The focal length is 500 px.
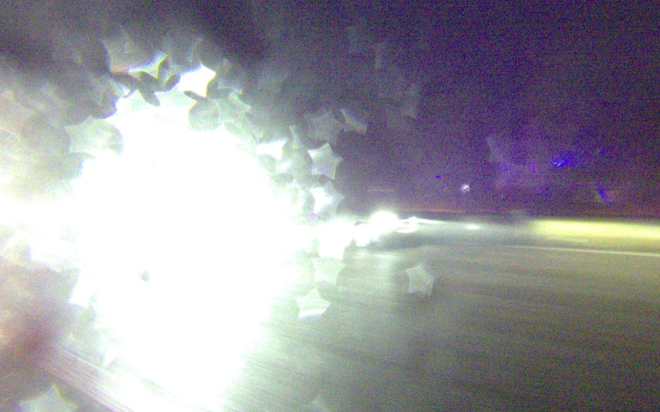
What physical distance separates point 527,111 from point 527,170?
5038 cm

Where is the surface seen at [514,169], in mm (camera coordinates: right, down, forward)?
(10152, -1963, 26843)

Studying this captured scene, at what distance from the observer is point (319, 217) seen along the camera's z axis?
49.4 feet

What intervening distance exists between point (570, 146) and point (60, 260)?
22.8 meters

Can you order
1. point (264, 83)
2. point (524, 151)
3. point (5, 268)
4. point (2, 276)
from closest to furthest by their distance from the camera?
point (264, 83) → point (2, 276) → point (5, 268) → point (524, 151)

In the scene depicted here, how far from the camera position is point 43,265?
37.9ft

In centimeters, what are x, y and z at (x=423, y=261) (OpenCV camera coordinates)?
(207, 118, 1090)

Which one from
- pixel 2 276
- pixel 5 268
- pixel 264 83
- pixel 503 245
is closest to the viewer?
pixel 264 83

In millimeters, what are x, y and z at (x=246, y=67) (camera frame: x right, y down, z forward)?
(-403, -655, 2412)

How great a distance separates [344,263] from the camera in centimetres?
1080

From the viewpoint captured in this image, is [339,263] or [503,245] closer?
[339,263]

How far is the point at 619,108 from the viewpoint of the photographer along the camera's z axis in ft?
75.6

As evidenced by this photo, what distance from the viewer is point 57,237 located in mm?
20599

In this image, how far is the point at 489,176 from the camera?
27.8m

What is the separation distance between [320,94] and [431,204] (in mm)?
29103

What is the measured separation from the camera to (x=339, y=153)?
63674mm

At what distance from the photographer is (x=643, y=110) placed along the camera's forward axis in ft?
73.0

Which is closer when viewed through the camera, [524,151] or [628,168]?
[628,168]

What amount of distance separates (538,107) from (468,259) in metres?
67.3

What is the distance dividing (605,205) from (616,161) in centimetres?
211

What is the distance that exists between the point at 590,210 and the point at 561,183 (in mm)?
1904

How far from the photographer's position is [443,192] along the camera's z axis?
29.8 metres

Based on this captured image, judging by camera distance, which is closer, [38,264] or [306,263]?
[306,263]
